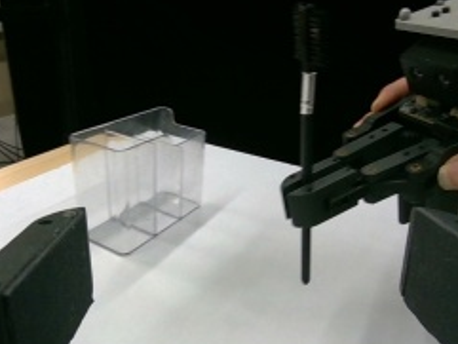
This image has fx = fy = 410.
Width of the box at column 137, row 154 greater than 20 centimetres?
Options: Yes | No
No

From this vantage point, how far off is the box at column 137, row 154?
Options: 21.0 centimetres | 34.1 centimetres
34.1 centimetres

